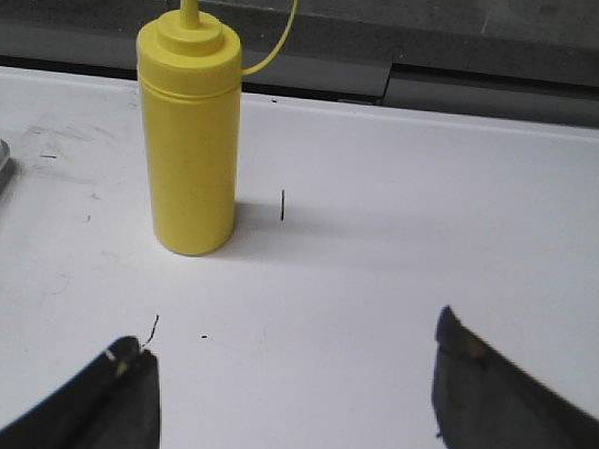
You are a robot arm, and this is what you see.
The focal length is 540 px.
> Is the bottle located at (191, 73) on the gripper's right or left side?
Left
> What's the distance to the bottle located at (191, 73) from the camera position? Use cm.
30 centimetres
> To aim the TCP right at the bottle located at (191, 73), is that up or down in the image?
Up
